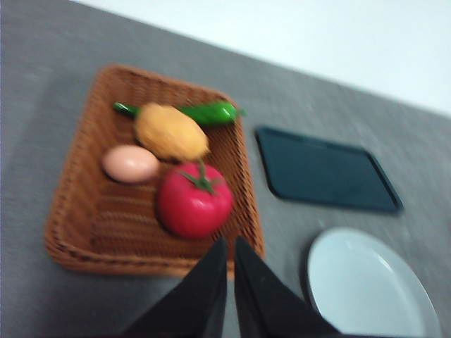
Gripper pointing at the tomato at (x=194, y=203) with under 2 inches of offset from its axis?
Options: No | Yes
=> No
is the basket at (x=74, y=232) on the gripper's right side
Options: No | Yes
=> No
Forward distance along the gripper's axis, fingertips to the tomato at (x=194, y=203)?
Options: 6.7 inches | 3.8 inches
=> 6.7 inches
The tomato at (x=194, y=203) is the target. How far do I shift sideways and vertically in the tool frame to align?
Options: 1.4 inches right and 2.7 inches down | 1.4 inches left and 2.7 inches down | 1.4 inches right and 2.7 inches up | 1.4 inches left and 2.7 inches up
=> 1.4 inches left and 2.7 inches down
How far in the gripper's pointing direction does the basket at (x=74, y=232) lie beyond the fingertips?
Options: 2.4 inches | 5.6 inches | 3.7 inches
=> 5.6 inches
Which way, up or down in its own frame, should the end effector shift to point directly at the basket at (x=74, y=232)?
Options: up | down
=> down
